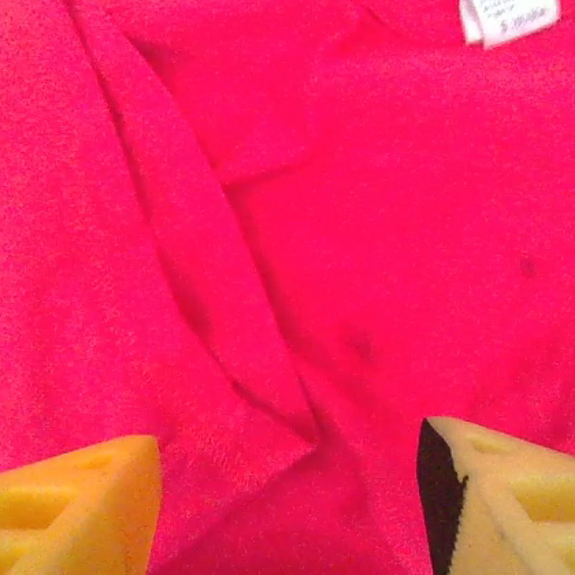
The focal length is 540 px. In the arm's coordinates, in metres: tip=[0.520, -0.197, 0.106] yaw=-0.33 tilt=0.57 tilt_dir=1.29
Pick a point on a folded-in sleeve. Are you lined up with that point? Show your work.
Folded-in sleeve: at (178, 260)
Going straight down, the gripper lands at: (297, 387)
Offset right in the picture ≈ -0.038 m
Offset up in the picture ≈ 0.040 m
Picture right, in the arm's axes = (cos(yaw), sin(yaw)) = (cos(-0.33), sin(-0.33)) = (0.946, -0.324)
Picture up, in the arm's axes = (-sin(yaw), cos(yaw)) = (0.324, 0.946)
Move = offset right · picture right + offset up · picture up = -0.038 · (0.946, -0.324) + 0.040 · (0.324, 0.946) = (-0.023, 0.050) m
Goal = tip + move = (0.520, -0.197) + (-0.023, 0.050) = (0.497, -0.147) m
Distance to move = √((-0.023)² + 0.050²) = 0.055 m
Lined up (within 0.02 m)? 0.055 ≥ 0.02, so no
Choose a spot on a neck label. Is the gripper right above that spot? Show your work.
Neck label: at (509, 13)
Going straight down, the gripper lands at: (297, 387)
Offset right in the picture ≈ 0.071 m
Offset up in the picture ≈ 0.119 m
Picture right, in the arm's axes = (cos(yaw), sin(yaw)) = (cos(-0.33), sin(-0.33)) = (0.946, -0.324)
Picture up, in the arm's axes = (-sin(yaw), cos(yaw)) = (0.324, 0.946)
Move = offset right · picture right + offset up · picture up = 0.071 · (0.946, -0.324) + 0.119 · (0.324, 0.946) = (0.106, 0.090) m
Goal = tip + move = (0.520, -0.197) + (0.106, 0.090) = (0.626, -0.107) m
Distance to move = √(0.106² + 0.090²) = 0.139 m
Lined up (within 0.02 m)? 0.139 ≥ 0.02, so no
